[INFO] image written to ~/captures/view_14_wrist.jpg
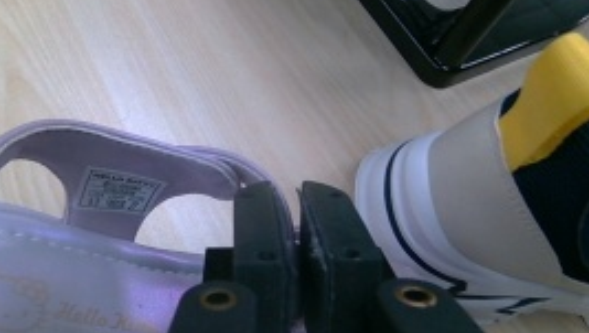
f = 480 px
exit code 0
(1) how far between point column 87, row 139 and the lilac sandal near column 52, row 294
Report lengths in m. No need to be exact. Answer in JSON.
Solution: {"answer_m": 0.05}
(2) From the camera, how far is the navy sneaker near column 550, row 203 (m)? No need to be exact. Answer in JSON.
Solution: {"answer_m": 0.16}
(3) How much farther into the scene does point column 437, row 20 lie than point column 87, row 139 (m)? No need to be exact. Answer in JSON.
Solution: {"answer_m": 0.16}
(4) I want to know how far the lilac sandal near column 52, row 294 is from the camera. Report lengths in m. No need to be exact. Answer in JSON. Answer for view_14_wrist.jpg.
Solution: {"answer_m": 0.13}
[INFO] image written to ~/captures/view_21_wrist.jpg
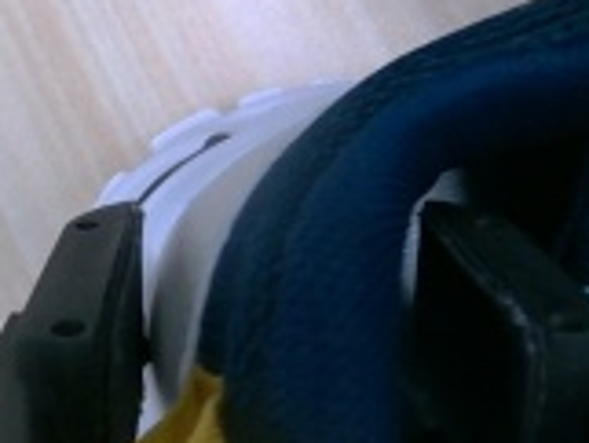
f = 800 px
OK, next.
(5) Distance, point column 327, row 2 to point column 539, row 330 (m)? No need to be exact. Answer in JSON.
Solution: {"answer_m": 0.10}
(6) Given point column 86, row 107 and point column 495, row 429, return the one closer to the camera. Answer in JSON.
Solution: {"answer": "point column 495, row 429"}
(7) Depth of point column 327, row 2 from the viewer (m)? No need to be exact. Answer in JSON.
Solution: {"answer_m": 0.16}
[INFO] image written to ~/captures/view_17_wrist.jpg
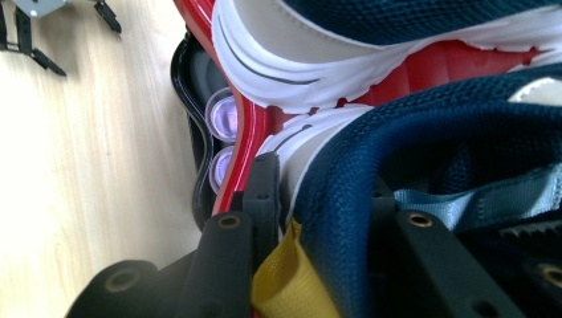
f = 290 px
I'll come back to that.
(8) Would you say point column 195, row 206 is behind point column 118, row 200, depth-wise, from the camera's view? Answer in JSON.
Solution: {"answer": false}
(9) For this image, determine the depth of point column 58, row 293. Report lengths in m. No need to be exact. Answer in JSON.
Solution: {"answer_m": 0.38}
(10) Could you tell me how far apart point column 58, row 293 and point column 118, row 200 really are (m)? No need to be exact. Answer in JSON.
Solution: {"answer_m": 0.14}
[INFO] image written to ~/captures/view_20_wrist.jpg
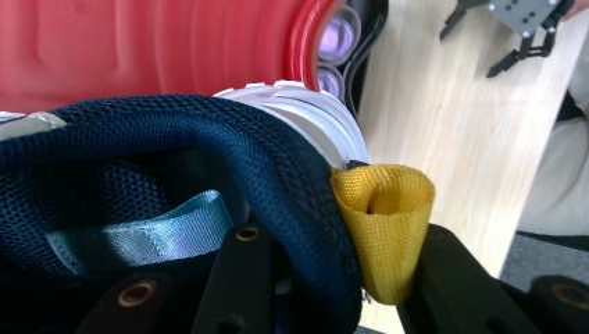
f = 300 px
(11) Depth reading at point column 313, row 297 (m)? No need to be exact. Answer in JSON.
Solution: {"answer_m": 0.07}
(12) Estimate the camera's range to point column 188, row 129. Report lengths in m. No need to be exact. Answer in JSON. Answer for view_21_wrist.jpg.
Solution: {"answer_m": 0.16}
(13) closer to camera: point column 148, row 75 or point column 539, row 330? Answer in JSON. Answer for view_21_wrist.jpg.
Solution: {"answer": "point column 539, row 330"}
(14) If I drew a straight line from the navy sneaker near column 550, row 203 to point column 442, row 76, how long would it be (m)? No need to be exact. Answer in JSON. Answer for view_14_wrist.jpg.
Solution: {"answer_m": 0.13}
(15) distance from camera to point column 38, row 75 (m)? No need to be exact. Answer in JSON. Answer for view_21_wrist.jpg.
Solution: {"answer_m": 0.16}
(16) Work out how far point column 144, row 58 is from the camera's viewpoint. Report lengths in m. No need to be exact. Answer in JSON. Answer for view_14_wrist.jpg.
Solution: {"answer_m": 0.24}
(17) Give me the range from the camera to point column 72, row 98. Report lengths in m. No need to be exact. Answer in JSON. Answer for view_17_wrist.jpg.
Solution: {"answer_m": 0.40}
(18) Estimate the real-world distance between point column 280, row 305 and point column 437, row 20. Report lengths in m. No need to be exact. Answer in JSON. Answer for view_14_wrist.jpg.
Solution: {"answer_m": 0.24}
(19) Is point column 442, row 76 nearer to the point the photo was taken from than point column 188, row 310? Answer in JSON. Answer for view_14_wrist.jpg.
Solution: {"answer": false}
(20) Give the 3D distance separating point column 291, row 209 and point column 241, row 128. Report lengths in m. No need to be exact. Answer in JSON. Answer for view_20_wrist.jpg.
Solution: {"answer_m": 0.03}
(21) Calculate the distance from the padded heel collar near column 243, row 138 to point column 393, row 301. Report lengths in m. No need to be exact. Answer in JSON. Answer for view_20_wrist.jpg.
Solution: {"answer_m": 0.05}
